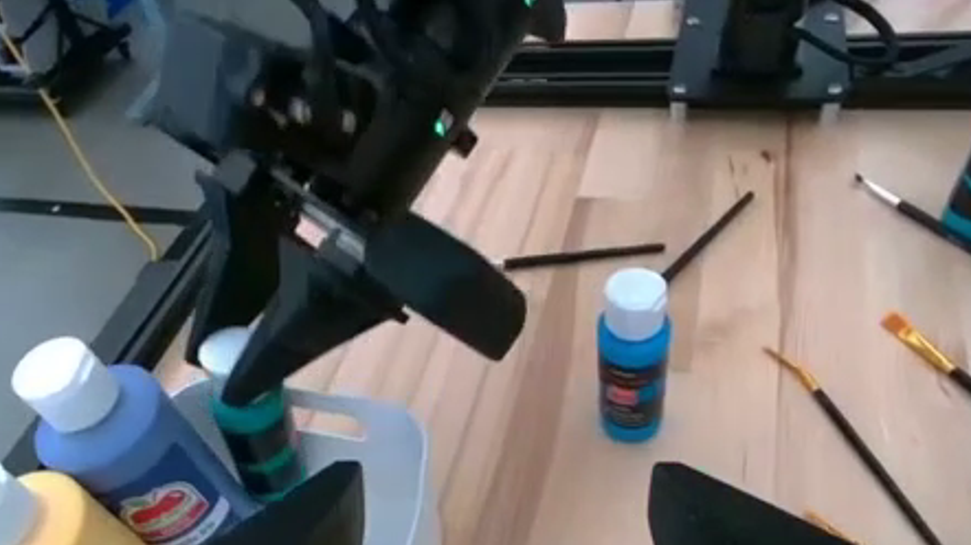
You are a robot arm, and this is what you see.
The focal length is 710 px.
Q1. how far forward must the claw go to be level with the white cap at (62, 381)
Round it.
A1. about 14 centimetres

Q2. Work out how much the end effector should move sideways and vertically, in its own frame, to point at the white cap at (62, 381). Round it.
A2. left 15 centimetres / down 3 centimetres

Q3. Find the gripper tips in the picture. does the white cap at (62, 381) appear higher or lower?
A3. higher

